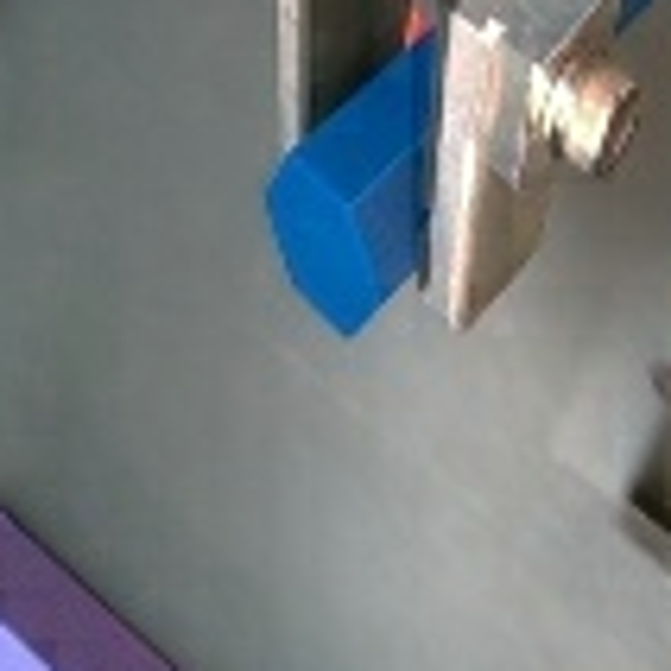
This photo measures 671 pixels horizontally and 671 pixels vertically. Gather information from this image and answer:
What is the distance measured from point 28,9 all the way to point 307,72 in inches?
10.64

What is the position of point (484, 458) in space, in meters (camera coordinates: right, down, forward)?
(0.049, 0.030, 0.322)

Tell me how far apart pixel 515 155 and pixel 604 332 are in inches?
7.96

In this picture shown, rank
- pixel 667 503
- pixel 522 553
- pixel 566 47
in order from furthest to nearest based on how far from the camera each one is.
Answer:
1. pixel 522 553
2. pixel 667 503
3. pixel 566 47

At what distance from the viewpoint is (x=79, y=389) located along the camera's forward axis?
0.37 m

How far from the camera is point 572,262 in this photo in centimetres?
31.4

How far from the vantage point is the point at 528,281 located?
0.32 m

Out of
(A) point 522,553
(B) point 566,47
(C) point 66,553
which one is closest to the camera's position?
(B) point 566,47

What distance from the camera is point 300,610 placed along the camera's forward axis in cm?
34.2

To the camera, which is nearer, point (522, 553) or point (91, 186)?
point (522, 553)

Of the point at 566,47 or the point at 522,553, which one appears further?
the point at 522,553

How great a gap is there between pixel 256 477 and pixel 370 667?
0.06 meters

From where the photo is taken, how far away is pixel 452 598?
0.33 meters

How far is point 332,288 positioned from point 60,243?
0.814 ft

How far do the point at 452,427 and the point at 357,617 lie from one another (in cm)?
5.9

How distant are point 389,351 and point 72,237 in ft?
0.42

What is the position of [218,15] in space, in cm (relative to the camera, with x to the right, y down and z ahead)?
(-4.1, -8.5, 35.5)

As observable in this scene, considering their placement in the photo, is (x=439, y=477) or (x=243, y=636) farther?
(x=243, y=636)

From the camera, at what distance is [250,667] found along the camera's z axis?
347mm

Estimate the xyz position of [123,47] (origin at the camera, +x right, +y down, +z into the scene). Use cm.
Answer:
(-7.7, -7.9, 36.7)

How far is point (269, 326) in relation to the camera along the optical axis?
347mm

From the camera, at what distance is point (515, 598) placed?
1.044 ft

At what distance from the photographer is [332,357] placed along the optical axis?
34.0 cm
